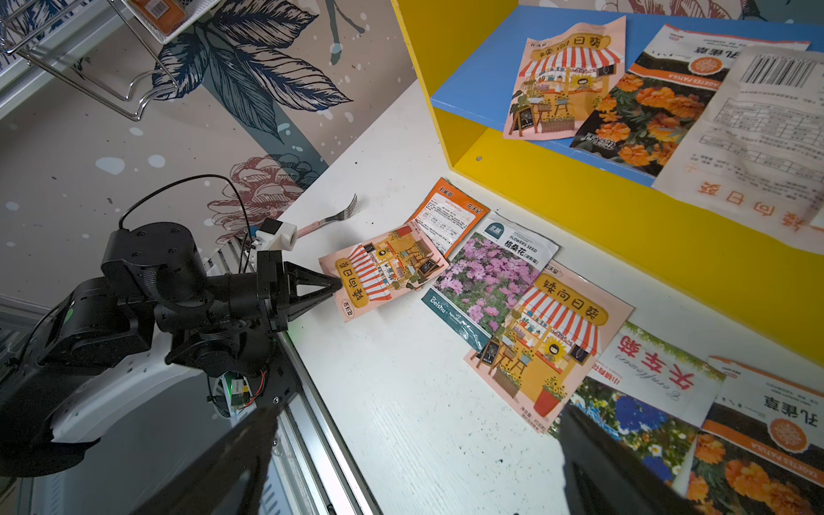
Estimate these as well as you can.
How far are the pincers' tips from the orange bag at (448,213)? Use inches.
16.1 inches

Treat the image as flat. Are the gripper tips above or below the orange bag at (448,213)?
below

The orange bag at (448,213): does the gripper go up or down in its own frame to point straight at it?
down

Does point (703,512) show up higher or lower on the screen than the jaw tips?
lower

